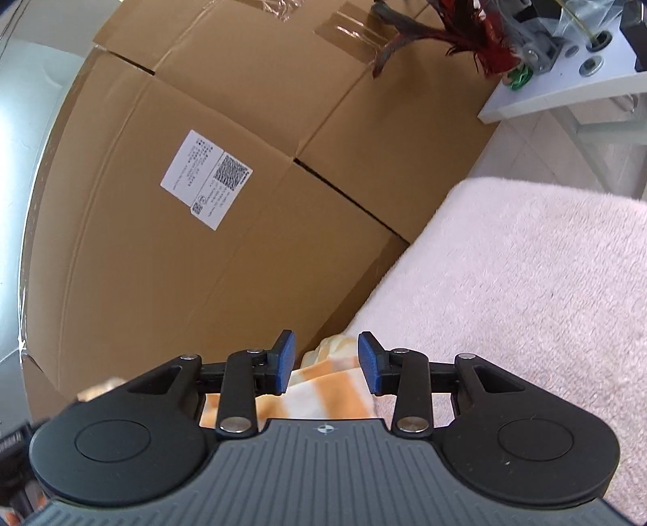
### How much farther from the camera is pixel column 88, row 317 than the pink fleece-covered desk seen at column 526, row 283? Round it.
9 in.

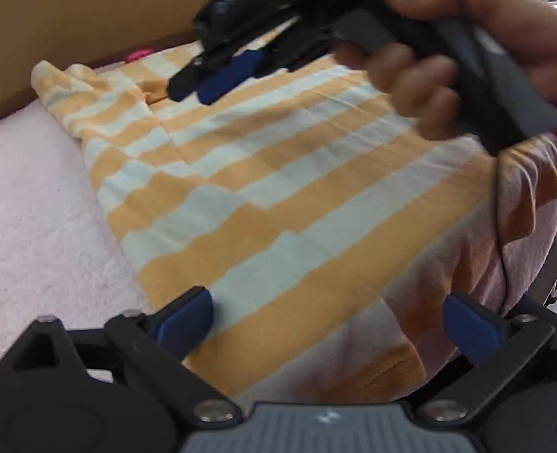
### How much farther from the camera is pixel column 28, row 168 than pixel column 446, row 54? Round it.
5 in.

